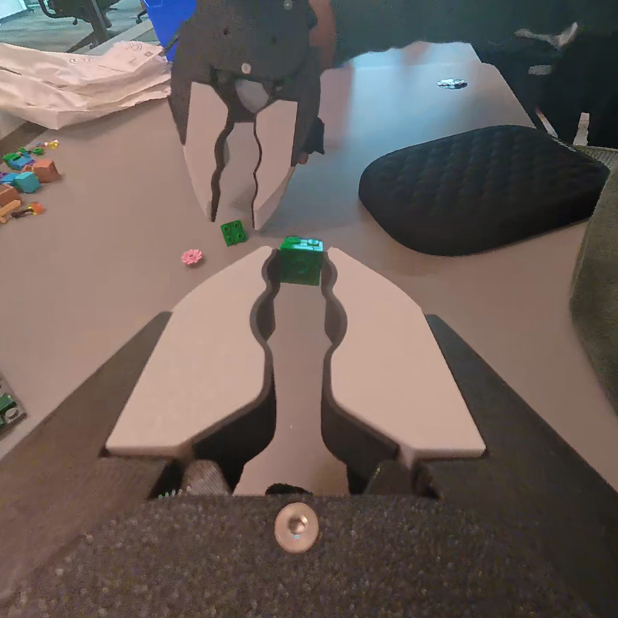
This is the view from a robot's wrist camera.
Q: Depth reading at the small green brick assembly at (301, 262)? Answer in a sentence.
A: The camera is separated from the small green brick assembly at (301, 262) by 13.5 centimetres.
Q: How far away does the point at (468, 12) sit from the point where this was shot? Answer in a sentence.
A: Seen from the camera, the point at (468, 12) lies at a depth of 27.5 centimetres.
Q: What's the depth of the point at (574, 21) in this frame? Answer in a sentence.
A: The camera is separated from the point at (574, 21) by 28.8 centimetres.
Q: Let me know the depth of the point at (281, 164). Answer in a sentence.
A: The camera is separated from the point at (281, 164) by 24.1 centimetres.
